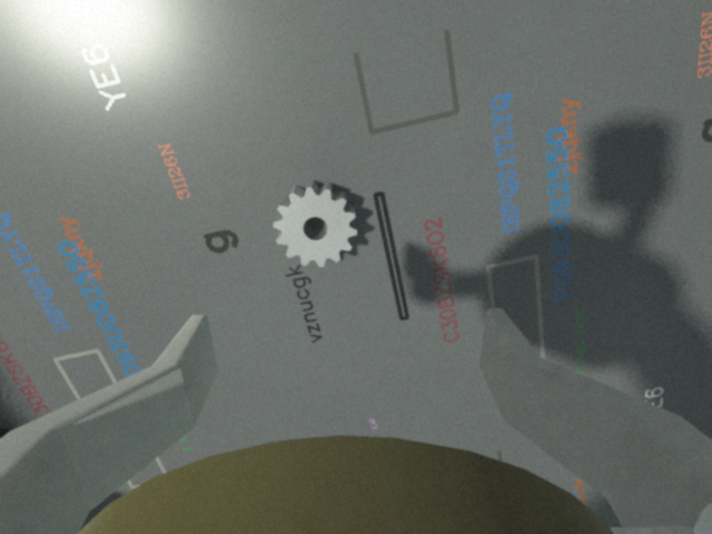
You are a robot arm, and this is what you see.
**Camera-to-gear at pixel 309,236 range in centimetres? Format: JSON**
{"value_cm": 22}

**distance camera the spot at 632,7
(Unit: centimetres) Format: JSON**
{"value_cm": 20}

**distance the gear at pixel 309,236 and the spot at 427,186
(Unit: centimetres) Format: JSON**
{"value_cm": 7}

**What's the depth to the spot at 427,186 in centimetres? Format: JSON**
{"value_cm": 23}

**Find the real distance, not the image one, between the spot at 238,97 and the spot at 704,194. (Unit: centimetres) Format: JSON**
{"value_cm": 25}

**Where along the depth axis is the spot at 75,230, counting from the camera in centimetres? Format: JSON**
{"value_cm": 23}

